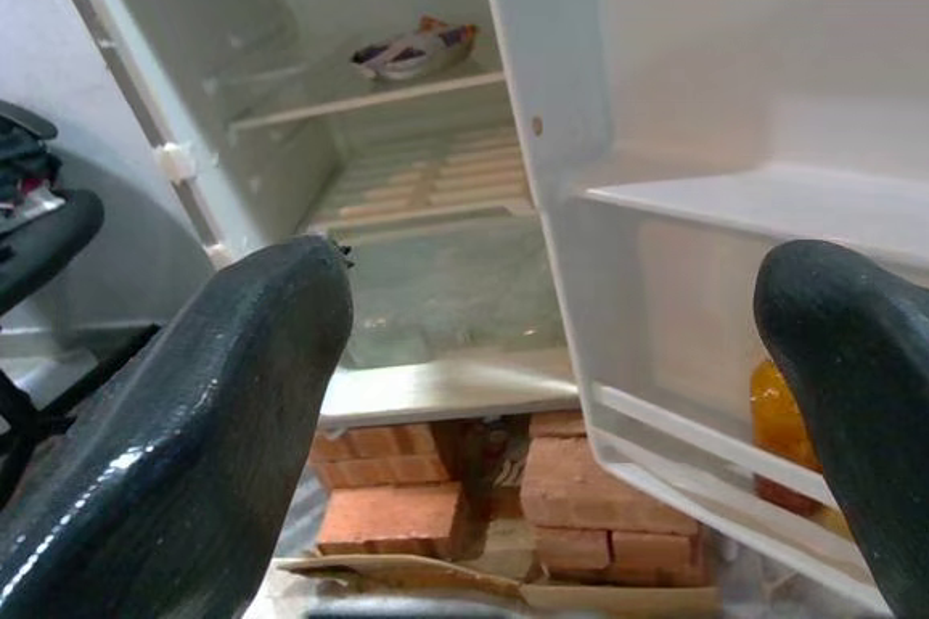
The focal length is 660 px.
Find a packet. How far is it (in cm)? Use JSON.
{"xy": [415, 45], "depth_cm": 79.2}
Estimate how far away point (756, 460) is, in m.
0.548
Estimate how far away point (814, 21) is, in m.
0.400
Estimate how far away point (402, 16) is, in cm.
94.4
